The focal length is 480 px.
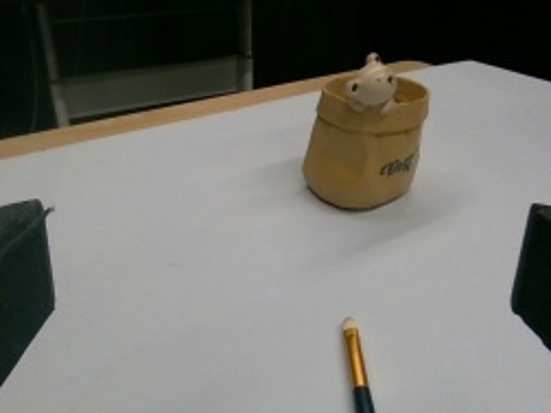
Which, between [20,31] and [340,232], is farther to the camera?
[20,31]

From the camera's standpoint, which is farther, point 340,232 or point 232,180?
point 232,180

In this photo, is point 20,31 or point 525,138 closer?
point 525,138

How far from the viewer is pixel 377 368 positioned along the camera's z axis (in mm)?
228

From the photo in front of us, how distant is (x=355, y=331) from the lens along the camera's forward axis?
239 mm

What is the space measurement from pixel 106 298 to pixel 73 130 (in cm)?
30.6

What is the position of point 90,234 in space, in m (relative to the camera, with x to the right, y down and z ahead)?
(-0.123, 0.019, 0.307)

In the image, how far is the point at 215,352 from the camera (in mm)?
230

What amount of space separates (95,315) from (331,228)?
0.161 m

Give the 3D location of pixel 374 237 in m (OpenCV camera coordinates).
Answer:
(0.064, 0.020, 0.319)

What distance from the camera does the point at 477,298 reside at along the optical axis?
27.3cm

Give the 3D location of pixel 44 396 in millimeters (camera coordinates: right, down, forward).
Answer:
(-102, 84, 202)

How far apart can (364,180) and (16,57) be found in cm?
160.4

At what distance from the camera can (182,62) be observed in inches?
71.26

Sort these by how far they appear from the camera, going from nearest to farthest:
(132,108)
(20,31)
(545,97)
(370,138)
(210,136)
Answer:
(370,138), (210,136), (545,97), (20,31), (132,108)

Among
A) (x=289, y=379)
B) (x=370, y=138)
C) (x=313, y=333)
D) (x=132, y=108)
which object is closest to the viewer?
(x=289, y=379)

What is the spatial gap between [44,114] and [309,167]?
156.9 centimetres

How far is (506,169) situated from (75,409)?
0.368m

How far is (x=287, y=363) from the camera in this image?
22.7 centimetres

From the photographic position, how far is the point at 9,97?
5.198 ft

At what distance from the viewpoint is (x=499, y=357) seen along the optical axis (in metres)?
0.239

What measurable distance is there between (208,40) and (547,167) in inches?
63.46

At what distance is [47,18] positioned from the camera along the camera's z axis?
144.4cm
